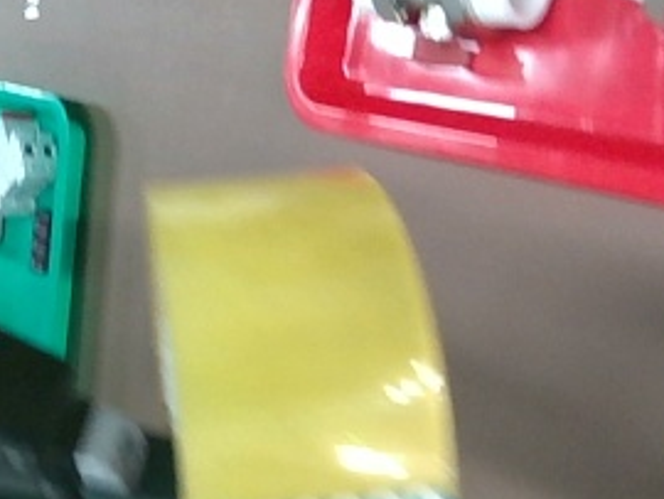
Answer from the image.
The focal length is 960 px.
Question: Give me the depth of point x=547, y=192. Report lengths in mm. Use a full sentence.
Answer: Point x=547, y=192 sits 486 mm from the camera.

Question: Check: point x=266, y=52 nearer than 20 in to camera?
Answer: no

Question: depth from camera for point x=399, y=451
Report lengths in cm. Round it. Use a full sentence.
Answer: Point x=399, y=451 appears at a camera distance of 18 cm.

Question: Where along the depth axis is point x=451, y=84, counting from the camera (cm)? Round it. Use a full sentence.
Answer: The depth of point x=451, y=84 is 52 cm.

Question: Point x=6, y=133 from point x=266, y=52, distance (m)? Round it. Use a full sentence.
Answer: Point x=266, y=52 lies at a distance from point x=6, y=133 of about 0.29 m.

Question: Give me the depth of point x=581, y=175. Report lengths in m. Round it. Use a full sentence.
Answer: From the lens, point x=581, y=175 is about 0.45 m away.

